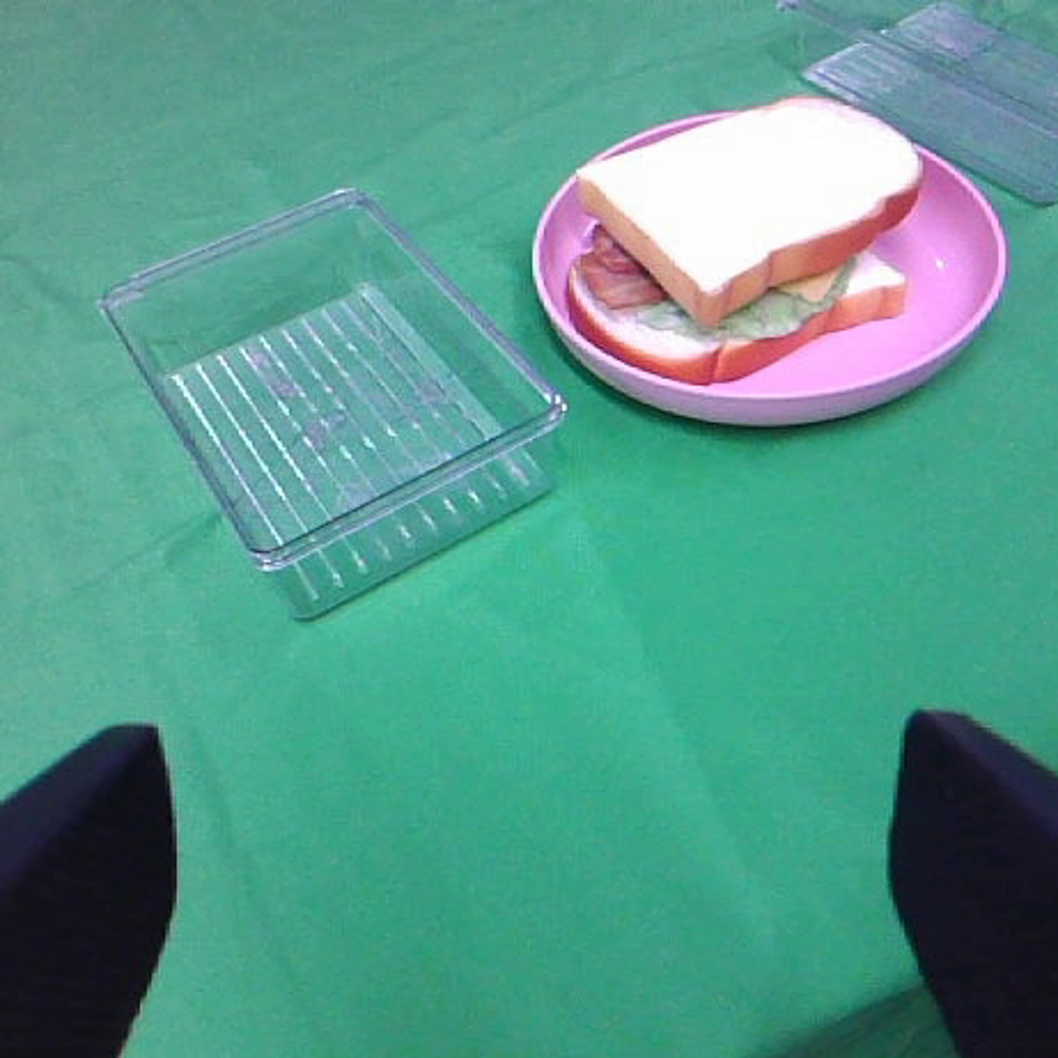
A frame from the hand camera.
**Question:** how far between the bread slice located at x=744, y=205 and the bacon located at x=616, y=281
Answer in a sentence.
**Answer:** The direct distance between the bread slice located at x=744, y=205 and the bacon located at x=616, y=281 works out to 6.4 centimetres.

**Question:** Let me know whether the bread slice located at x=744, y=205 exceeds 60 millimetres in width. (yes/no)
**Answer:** yes

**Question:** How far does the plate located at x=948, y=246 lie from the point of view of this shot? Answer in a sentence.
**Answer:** The plate located at x=948, y=246 sits 53.2 centimetres from the camera.

